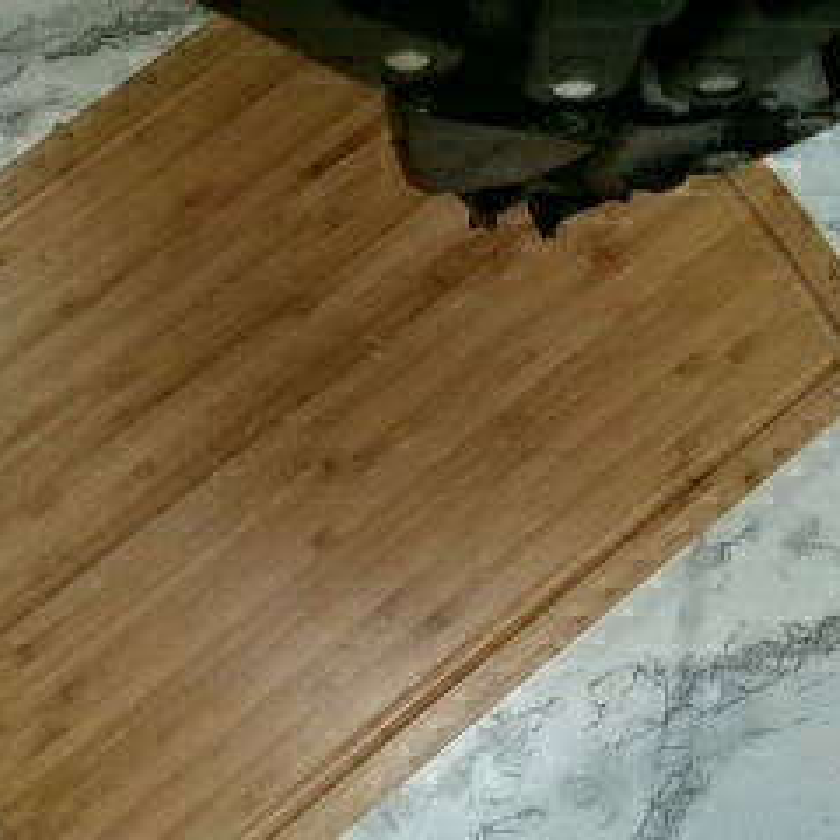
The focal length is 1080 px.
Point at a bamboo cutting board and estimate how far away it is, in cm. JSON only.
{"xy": [271, 456], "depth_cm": 42.4}
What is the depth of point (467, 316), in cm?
43.4
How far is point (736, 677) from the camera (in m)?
0.41
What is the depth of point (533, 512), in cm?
41.6
